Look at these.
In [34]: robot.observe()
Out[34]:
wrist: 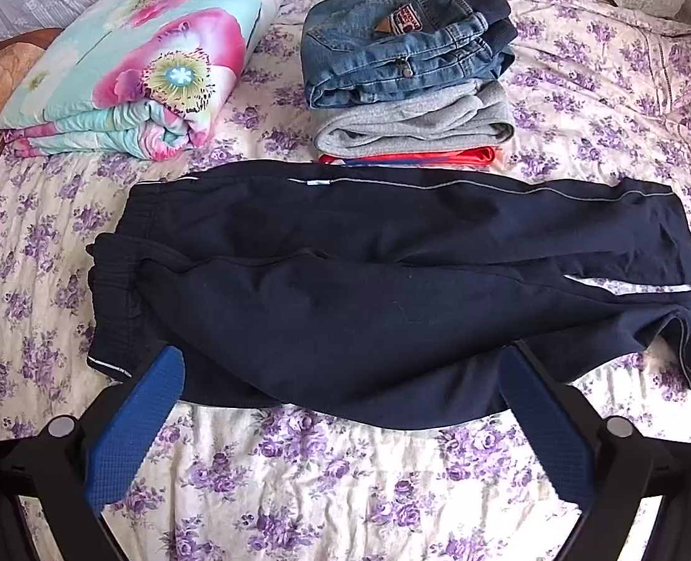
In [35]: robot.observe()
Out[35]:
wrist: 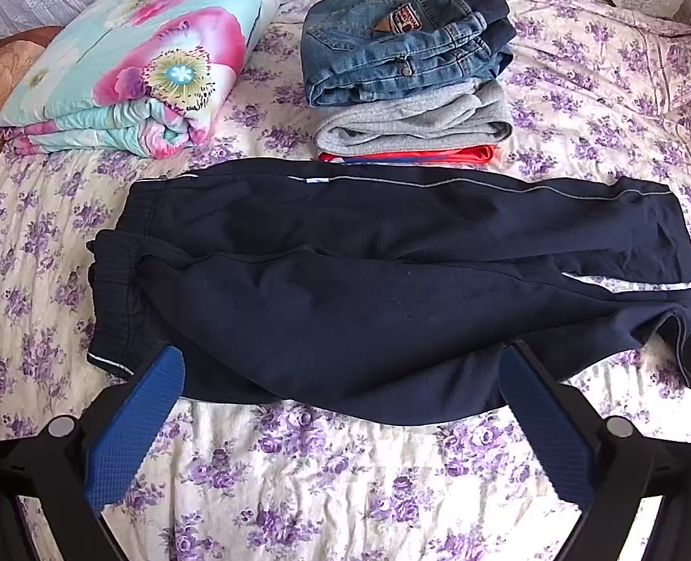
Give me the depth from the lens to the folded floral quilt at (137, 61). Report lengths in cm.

37.2cm.

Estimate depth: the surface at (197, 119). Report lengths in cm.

40.3cm.

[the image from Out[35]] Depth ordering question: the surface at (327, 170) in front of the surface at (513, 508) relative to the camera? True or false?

False.

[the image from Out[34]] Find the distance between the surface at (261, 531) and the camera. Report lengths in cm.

26.9cm.

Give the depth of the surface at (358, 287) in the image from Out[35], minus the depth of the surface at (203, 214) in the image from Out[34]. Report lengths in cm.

-5.4cm.

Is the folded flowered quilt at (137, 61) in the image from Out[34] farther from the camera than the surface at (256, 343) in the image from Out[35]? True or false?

True.

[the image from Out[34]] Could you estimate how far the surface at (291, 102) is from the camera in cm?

48.4cm.

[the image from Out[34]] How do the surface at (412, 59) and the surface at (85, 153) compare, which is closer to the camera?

The surface at (412, 59).

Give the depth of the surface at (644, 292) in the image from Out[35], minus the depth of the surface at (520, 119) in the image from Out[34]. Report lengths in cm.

-12.4cm.

